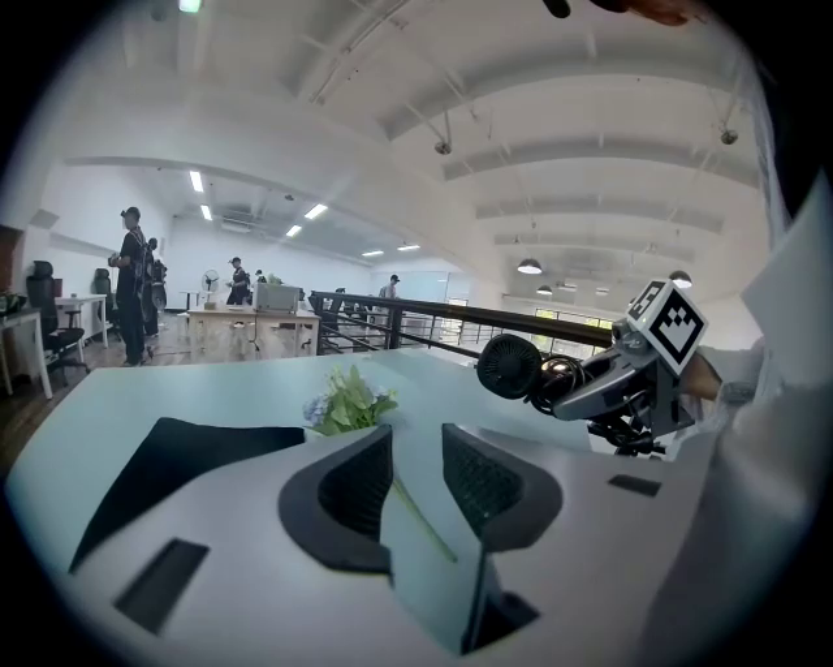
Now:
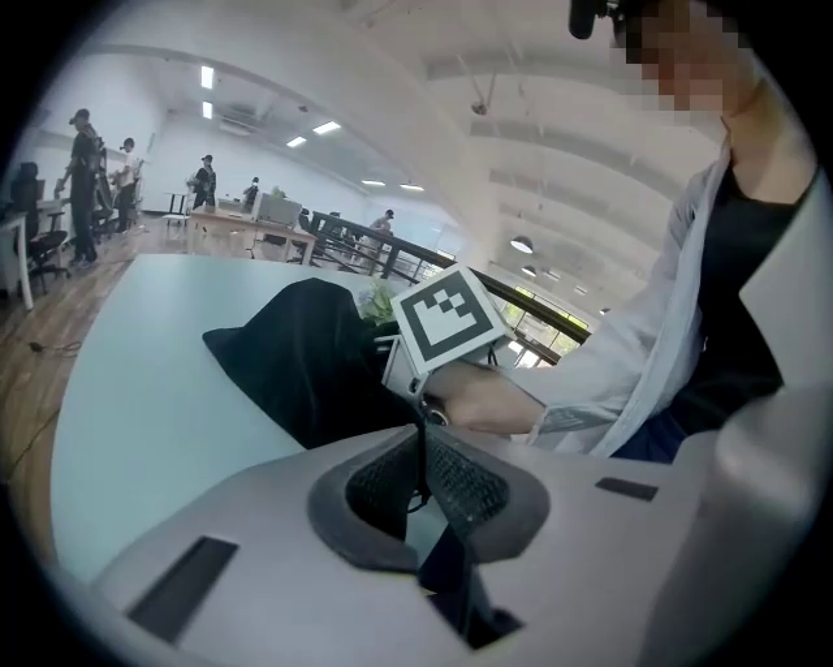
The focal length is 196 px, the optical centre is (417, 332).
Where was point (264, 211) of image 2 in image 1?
[263, 301]
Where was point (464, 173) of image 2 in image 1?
[451, 219]
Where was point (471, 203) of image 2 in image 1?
[467, 245]
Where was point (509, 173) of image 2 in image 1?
[493, 205]
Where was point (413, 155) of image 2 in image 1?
[397, 216]
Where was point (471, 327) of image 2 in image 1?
moved
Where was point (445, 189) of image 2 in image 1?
[438, 239]
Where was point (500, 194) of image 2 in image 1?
[491, 228]
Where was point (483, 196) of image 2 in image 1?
[476, 234]
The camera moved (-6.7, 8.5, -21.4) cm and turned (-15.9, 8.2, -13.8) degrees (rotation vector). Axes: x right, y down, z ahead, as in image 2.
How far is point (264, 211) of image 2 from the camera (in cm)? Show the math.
Same point in image 1: (263, 301)
Lens distortion: too large to triangulate
Estimated depth: about 134.0 cm
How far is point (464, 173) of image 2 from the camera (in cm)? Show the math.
Same point in image 1: (451, 219)
Lens distortion: too large to triangulate
Estimated depth: about 342.7 cm
